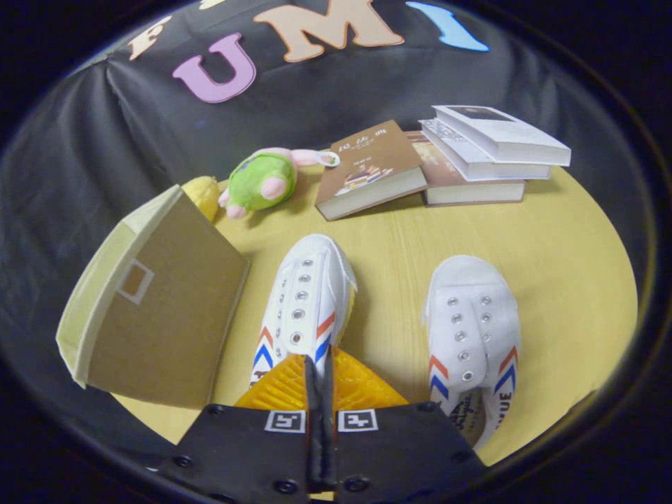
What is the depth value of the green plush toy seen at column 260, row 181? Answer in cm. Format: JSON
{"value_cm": 35.1}
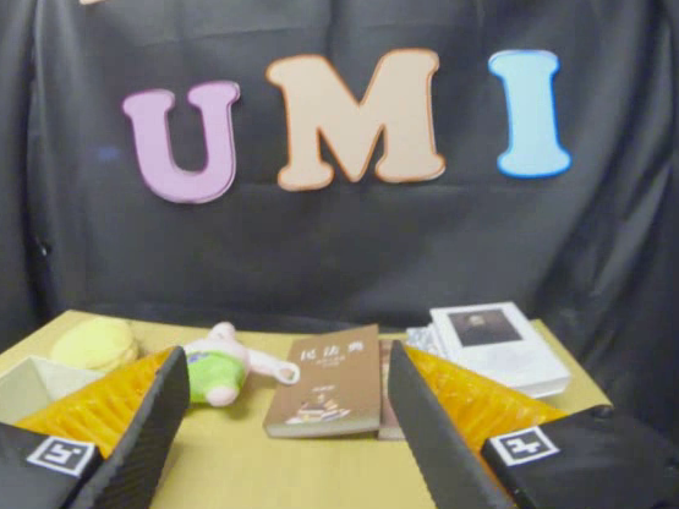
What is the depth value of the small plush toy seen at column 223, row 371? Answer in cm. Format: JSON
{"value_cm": 56.5}
